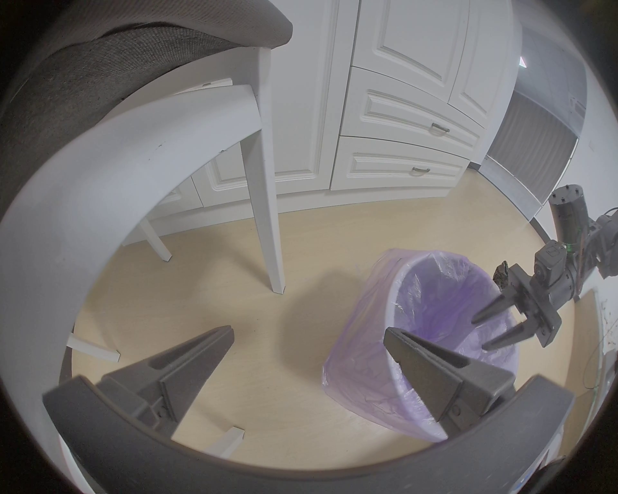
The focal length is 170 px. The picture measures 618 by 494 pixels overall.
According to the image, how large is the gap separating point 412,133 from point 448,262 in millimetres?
483

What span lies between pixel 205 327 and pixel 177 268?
0.679 ft

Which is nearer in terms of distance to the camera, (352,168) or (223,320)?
(223,320)

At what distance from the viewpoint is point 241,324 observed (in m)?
0.339

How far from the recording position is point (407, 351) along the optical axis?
2.48 inches

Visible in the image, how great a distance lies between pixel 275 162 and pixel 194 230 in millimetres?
354

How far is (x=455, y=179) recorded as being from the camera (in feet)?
2.229

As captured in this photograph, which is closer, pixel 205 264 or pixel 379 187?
pixel 205 264

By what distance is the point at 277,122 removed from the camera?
331mm

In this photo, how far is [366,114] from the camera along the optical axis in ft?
1.180

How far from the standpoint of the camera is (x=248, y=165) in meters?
0.151

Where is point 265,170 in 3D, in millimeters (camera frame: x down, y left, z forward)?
(-78, 44, 156)

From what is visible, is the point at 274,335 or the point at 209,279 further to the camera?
the point at 209,279

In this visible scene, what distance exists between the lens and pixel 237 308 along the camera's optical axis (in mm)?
362

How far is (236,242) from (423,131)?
0.726 m

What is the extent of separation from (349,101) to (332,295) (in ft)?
1.604

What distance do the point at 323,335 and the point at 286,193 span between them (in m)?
0.417

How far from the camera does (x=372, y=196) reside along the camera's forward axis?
0.630 m

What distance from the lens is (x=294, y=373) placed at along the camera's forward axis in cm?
28.7

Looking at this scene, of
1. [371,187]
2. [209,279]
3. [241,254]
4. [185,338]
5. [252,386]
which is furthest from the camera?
[371,187]

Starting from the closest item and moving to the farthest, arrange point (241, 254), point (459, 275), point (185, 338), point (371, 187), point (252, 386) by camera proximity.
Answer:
1. point (459, 275)
2. point (252, 386)
3. point (185, 338)
4. point (241, 254)
5. point (371, 187)

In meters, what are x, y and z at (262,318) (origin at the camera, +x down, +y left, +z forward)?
(0.160, 0.104, 0.354)

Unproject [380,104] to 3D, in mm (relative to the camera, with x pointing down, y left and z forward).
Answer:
(-388, -194, 340)
